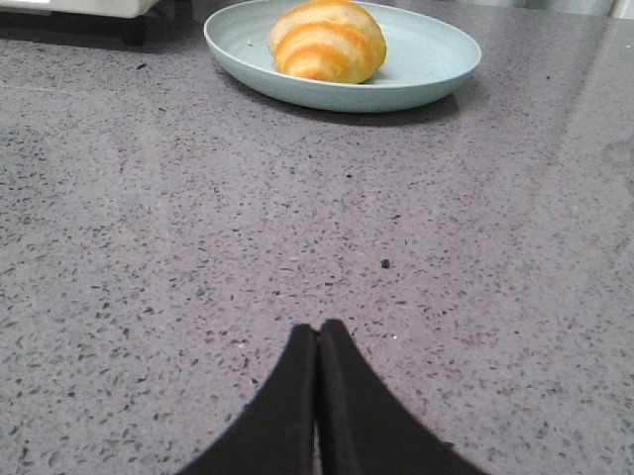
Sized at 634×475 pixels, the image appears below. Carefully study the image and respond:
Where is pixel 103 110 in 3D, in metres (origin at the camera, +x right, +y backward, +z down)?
(-0.129, -0.290, -0.069)

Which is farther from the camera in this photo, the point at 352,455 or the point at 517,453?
the point at 517,453

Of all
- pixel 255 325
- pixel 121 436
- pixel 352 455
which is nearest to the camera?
pixel 352 455

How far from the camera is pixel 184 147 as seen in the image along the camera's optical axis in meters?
0.26

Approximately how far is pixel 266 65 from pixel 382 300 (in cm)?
23.2

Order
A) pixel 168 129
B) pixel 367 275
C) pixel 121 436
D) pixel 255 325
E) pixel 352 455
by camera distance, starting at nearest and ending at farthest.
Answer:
1. pixel 352 455
2. pixel 121 436
3. pixel 255 325
4. pixel 367 275
5. pixel 168 129

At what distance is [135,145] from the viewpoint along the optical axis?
26.1 cm

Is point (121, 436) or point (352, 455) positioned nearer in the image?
point (352, 455)

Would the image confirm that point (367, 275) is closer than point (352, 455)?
No

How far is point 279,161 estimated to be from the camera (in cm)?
26.1

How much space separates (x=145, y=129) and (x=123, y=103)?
3.7 cm

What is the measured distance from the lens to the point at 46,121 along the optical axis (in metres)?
0.27

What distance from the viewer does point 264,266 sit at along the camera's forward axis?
0.642ft

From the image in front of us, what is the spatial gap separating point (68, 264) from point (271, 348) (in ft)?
0.29

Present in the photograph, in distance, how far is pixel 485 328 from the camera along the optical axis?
0.589 feet

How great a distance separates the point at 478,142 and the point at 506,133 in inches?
1.05

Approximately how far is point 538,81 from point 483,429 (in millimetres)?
327

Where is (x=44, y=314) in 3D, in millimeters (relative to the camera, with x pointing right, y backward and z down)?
(-95, -167, 30)

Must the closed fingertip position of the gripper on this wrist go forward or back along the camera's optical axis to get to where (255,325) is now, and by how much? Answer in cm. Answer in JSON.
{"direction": "forward", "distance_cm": 5.4}

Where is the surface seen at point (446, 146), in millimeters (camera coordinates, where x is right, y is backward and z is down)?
(75, -291, -48)

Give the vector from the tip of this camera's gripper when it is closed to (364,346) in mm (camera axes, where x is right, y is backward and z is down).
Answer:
(14, -51, 10)

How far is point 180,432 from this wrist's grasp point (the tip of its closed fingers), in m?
0.05

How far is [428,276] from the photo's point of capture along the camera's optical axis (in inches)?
7.84

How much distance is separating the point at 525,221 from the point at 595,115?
0.537 ft

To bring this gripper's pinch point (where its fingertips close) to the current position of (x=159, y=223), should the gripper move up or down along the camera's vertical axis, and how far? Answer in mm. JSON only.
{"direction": "up", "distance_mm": 34}

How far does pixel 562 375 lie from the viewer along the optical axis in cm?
16.6

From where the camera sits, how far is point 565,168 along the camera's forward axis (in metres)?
0.28
